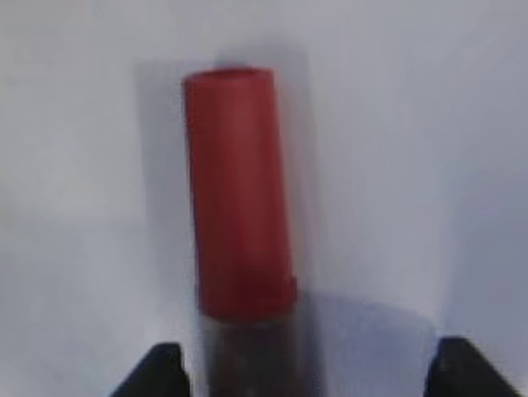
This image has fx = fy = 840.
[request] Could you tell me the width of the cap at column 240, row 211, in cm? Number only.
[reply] 1.2
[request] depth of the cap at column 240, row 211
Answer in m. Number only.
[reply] 0.110
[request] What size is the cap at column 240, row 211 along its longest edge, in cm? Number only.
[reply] 3.3
